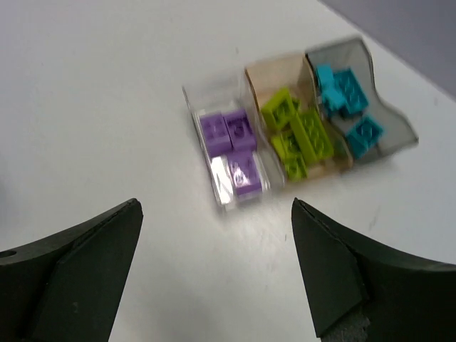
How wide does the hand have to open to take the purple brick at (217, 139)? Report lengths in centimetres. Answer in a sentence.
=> The purple brick at (217, 139) has a width of 3.1 cm.
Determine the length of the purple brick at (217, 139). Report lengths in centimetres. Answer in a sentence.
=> The overall length of the purple brick at (217, 139) works out to 5.7 cm.
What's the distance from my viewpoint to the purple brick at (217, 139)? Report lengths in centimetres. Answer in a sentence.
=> The depth of the purple brick at (217, 139) is 37.1 cm.
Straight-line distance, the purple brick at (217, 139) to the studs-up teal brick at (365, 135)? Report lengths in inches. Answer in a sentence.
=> From the purple brick at (217, 139) to the studs-up teal brick at (365, 135) it is 7.5 in.
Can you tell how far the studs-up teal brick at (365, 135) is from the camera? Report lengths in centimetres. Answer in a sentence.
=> Along the camera's viewing axis, the studs-up teal brick at (365, 135) is 35.4 cm out.
